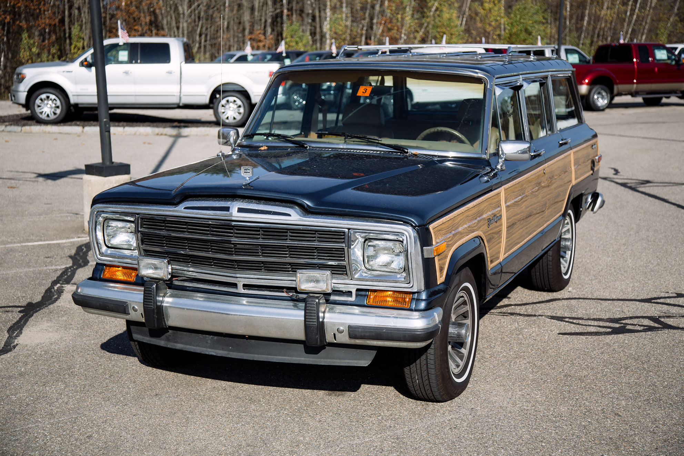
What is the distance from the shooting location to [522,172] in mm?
4824

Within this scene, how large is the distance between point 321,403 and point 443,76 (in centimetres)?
236

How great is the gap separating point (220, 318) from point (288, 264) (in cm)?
45

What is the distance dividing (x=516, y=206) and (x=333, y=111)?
1466 mm

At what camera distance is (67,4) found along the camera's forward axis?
2967 cm

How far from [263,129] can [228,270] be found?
5.57 ft

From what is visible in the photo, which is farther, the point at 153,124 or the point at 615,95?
the point at 615,95

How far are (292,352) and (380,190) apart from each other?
968 mm

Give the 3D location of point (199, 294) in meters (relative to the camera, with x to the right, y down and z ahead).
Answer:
(-0.77, 0.36, 3.69)

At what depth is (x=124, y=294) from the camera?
3.81 meters

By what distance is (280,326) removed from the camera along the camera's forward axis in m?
3.43

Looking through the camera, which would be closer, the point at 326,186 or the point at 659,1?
the point at 326,186

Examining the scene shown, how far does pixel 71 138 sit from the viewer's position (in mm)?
15969

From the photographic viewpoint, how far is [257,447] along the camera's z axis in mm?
3459

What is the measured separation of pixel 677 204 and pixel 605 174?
2.72m

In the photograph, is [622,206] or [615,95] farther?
[615,95]

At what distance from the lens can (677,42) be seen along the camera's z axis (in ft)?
149

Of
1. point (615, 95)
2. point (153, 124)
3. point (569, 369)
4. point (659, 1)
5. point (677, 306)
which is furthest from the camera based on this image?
point (659, 1)

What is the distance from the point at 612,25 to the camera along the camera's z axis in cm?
4375

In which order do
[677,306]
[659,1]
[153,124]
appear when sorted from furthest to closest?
[659,1] → [153,124] → [677,306]

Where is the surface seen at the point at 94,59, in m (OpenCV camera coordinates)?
(-2.73, -1.86, 7.61)

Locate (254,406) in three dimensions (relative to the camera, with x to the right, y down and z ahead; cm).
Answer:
(-50, 102, 393)

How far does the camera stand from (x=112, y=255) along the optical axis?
398 centimetres
